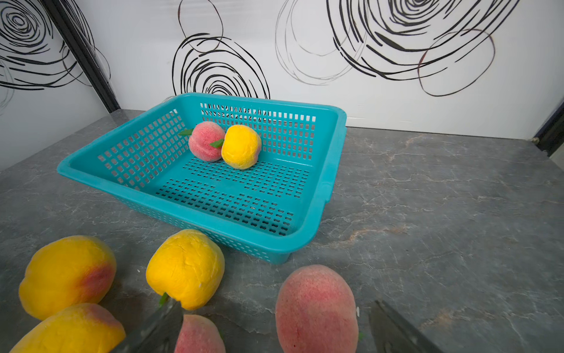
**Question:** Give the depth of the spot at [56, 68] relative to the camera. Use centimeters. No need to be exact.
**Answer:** Maybe 57 centimeters.

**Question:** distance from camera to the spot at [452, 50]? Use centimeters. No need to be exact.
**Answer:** Somewhere near 39 centimeters.

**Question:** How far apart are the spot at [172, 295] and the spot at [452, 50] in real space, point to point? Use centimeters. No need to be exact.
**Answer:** I'd say 60 centimeters.

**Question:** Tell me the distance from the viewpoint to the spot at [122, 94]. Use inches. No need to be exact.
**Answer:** Approximately 27 inches.

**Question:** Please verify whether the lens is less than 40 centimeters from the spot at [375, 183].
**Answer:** yes

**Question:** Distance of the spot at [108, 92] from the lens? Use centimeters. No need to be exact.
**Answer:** I'd estimate 68 centimeters.

